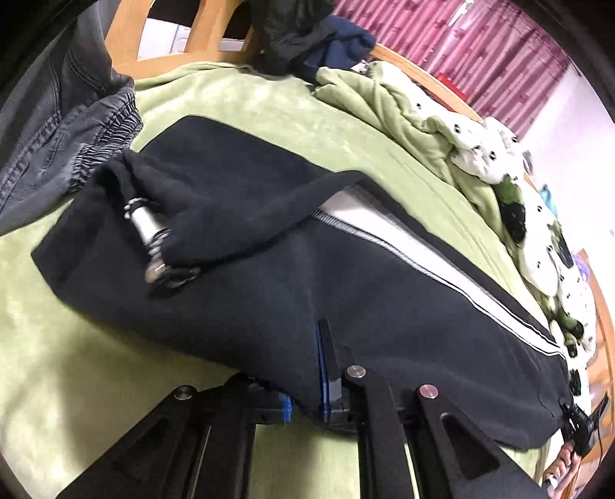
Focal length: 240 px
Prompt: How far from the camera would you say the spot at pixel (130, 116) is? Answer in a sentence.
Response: Seen from the camera, the spot at pixel (130, 116) lies at a depth of 17.9 cm.

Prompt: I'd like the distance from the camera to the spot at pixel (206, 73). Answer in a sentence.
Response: Measured from the camera, the spot at pixel (206, 73) is 33.1 cm away.

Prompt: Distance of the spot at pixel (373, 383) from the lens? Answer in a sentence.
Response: Along the camera's viewing axis, the spot at pixel (373, 383) is 6.9 cm out.

